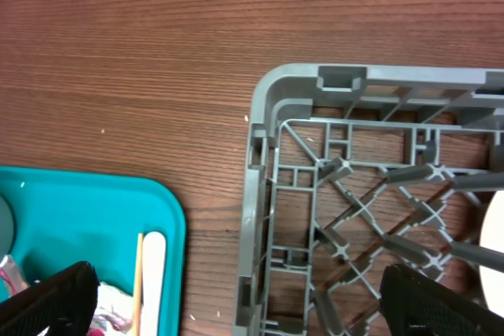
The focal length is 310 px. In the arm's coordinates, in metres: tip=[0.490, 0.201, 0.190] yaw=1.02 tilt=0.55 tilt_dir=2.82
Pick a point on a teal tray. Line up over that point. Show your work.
Teal tray: pixel (84, 212)
Spot straight below the gripper: (260, 240)
Error right in the image: about -0.189 m
Error up in the image: about 0.010 m
Image right, in the arm's axes = (cos(yaw), sin(yaw)) = (cos(1.02), sin(1.02)) = (0.523, 0.852)
Image up, in the arm's axes = (-sin(yaw), cos(yaw)) = (-0.852, 0.523)
Move = error right * image right + error up * image up = -0.189 * (0.523, 0.852) + 0.010 * (-0.852, 0.523) = (-0.107, -0.156) m
New position = tip + move = (0.490, 0.201) + (-0.107, -0.156) = (0.383, 0.045) m
Distance to move = sqrt((-0.107)^2 + (-0.156)^2) = 0.189 m
Lined up before moving (within 0.02 m)? 0.189 >= 0.02, so no
